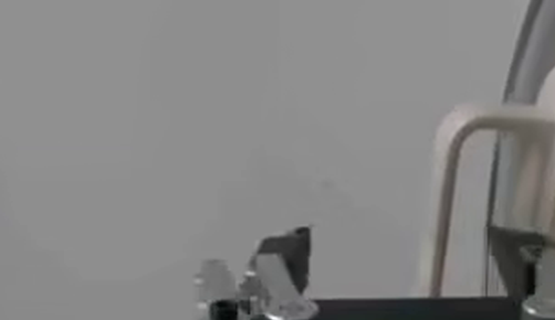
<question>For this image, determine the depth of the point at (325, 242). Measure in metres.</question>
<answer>The camera is 0.604 metres from the point at (325, 242).</answer>
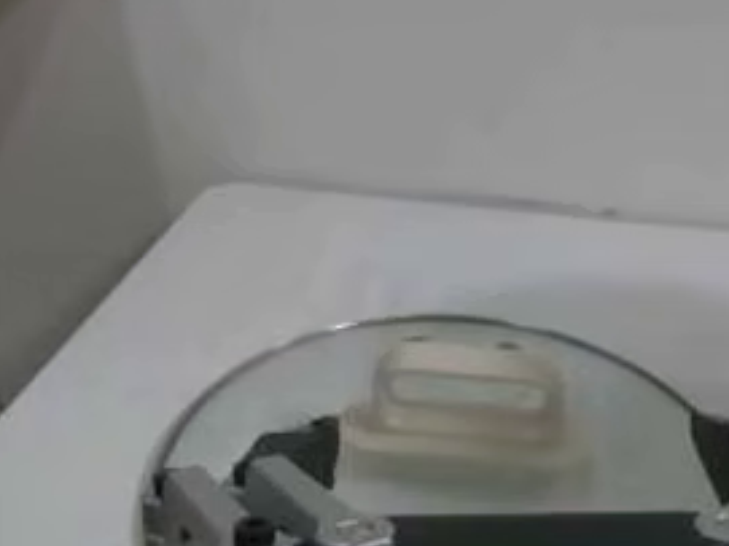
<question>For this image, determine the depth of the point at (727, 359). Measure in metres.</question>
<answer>The camera is 0.525 metres from the point at (727, 359).</answer>
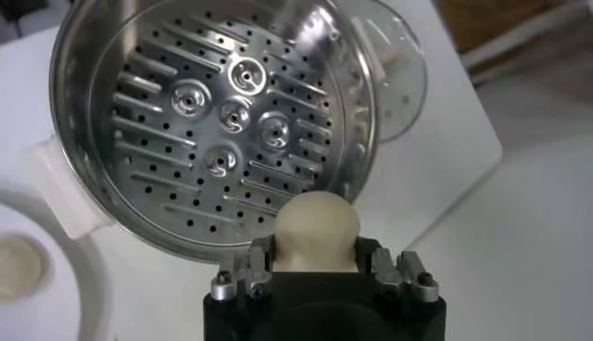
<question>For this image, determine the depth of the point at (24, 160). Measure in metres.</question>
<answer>The camera is 0.244 metres from the point at (24, 160).</answer>
